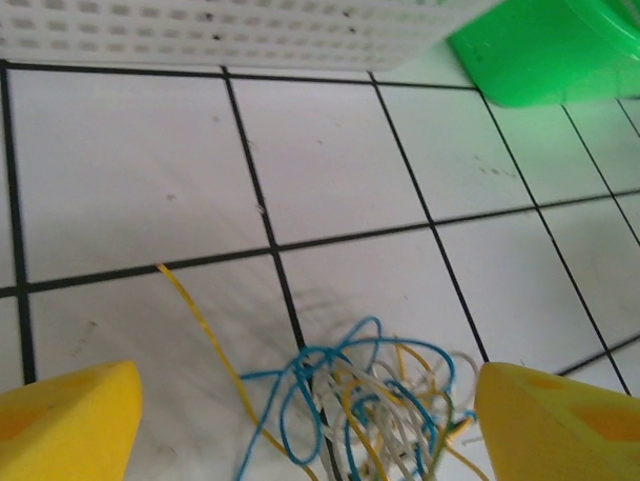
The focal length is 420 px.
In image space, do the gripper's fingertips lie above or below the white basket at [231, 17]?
Below
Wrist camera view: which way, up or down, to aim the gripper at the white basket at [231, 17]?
Up
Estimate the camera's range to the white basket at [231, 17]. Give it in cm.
17.2 cm
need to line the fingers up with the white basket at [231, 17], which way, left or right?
Left
